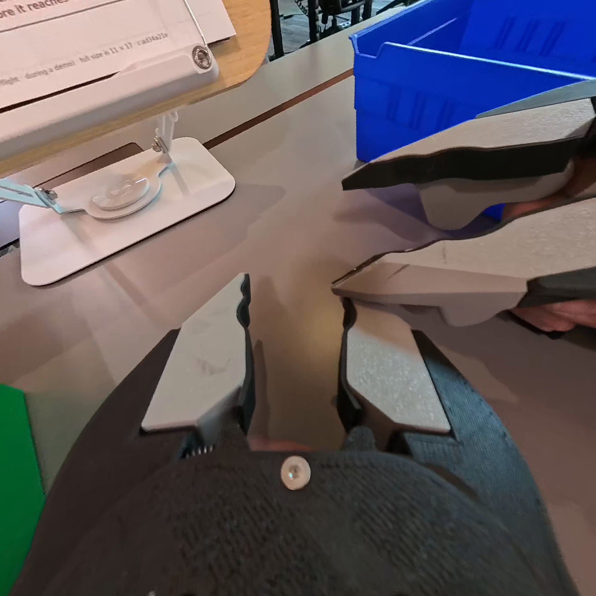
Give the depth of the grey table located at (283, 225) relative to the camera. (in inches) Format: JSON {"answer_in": 9.6}
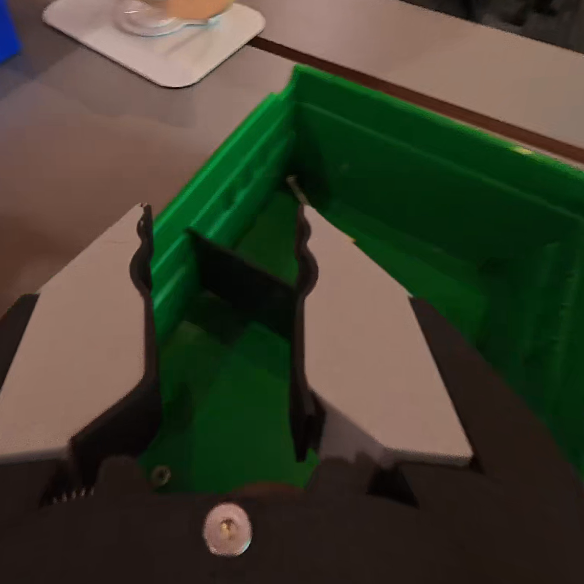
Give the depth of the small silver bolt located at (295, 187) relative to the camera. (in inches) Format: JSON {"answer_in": 13.6}
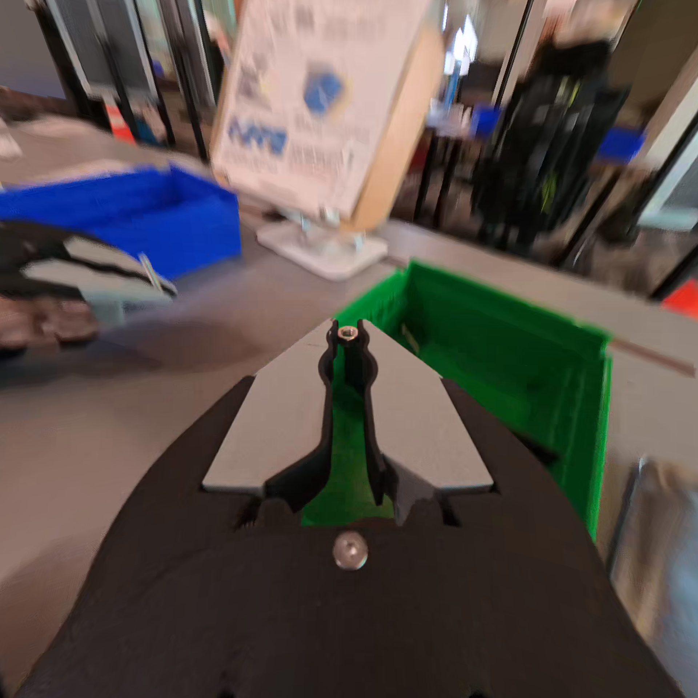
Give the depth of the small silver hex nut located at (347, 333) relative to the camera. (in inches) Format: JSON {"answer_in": 5.3}
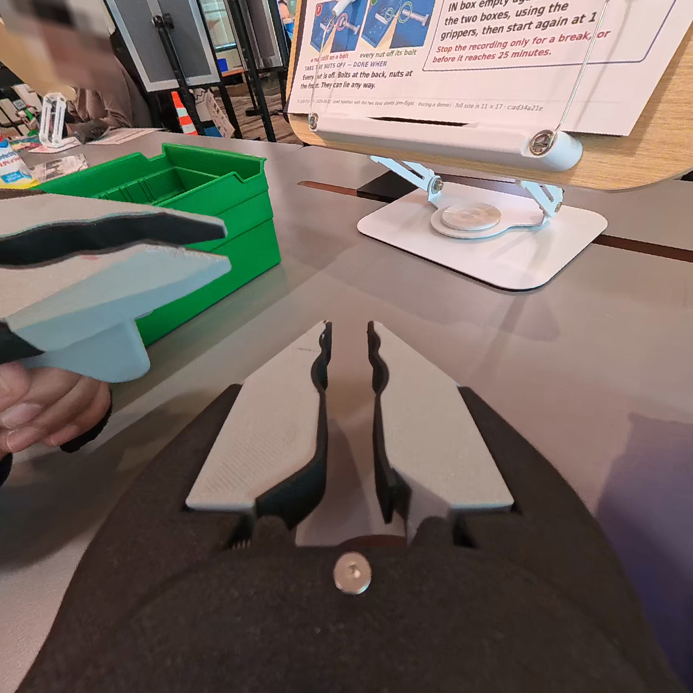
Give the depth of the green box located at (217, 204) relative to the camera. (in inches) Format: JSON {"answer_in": 10.8}
